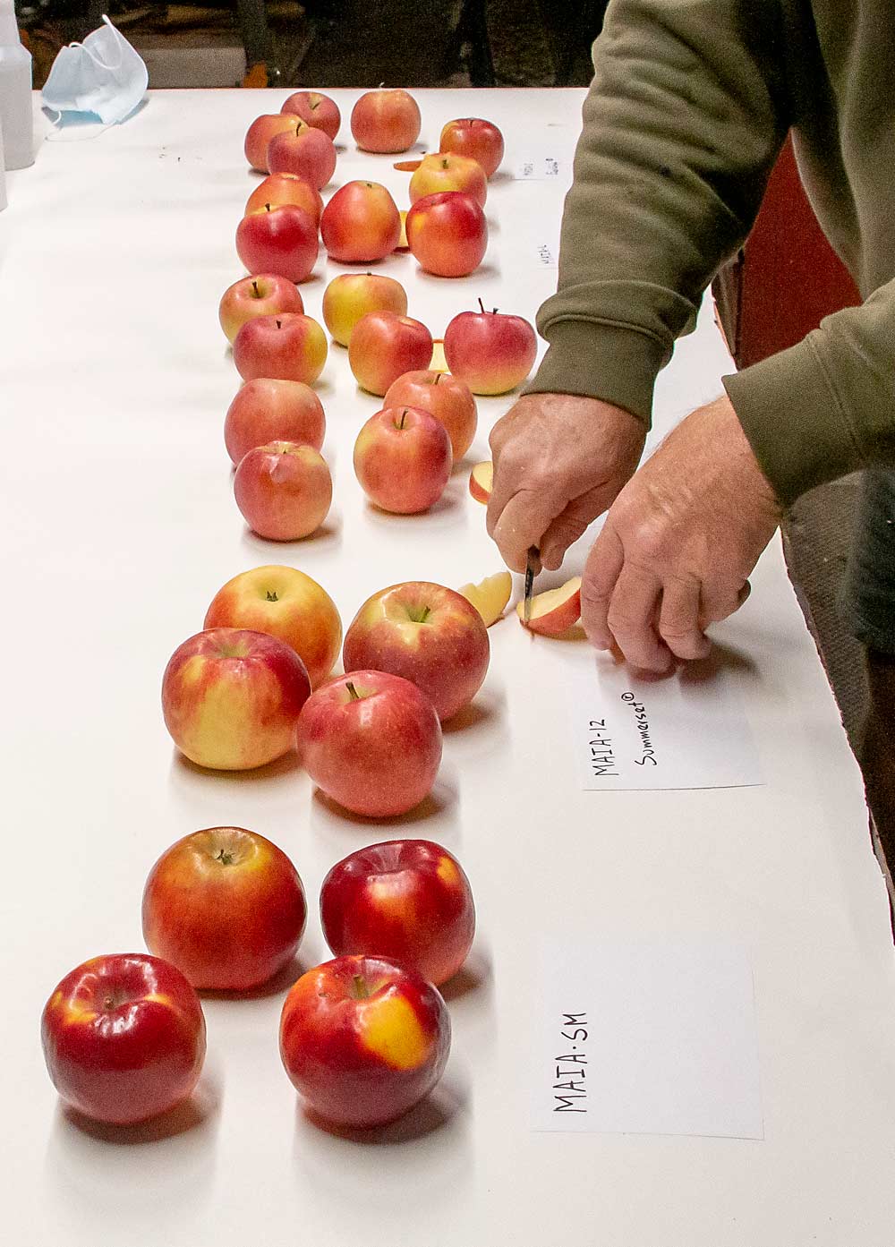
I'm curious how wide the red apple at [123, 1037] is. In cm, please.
I'd say 7.7 centimeters.

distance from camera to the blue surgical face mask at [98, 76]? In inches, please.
Estimated at 87.1 inches.

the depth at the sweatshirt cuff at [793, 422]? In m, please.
The sweatshirt cuff at [793, 422] sits about 1.115 meters away.

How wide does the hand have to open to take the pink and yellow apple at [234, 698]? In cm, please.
Best guess: 7.9 centimeters.

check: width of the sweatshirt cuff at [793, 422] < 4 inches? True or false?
True

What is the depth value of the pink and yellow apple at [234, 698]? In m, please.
Looks like 1.125 meters.

